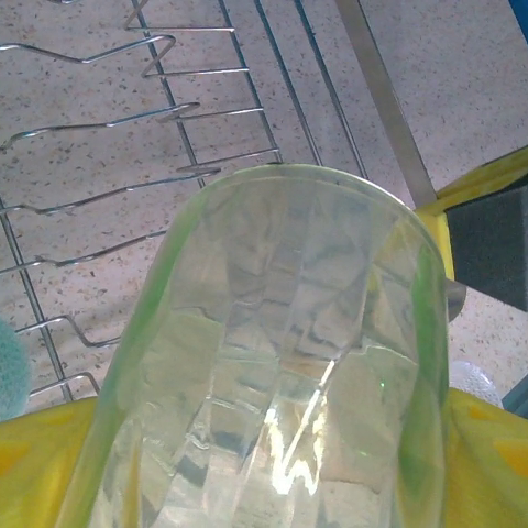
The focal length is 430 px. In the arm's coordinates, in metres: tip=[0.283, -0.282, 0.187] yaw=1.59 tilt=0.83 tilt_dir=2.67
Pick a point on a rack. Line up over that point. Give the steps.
Rack: at (155, 44)
Going straight down, the gripper lands at: (257, 420)
Gap right in the image ≈ 0.004 m
Gap up in the image ≈ 0.227 m
Image right, in the arm's axes = (cos(yaw), sin(yaw)) = (cos(1.59), sin(1.59)) = (-0.019, 1.000)
Image up, in the arm's axes = (-sin(yaw), cos(yaw)) = (-1.000, -0.019)
Move = gap right · image right + gap up · image up = 0.004 · (-0.019, 1.000) + 0.227 · (-1.000, -0.019) = (-0.227, 0.000) m
New position = tip + move = (0.283, -0.282) + (-0.227, 0.000) = (0.056, -0.282) m
Distance to move = √((-0.227)² + 0.000²) = 0.227 m
Lined up before the move (within 0.02 m)? 0.227 ≥ 0.02, so no
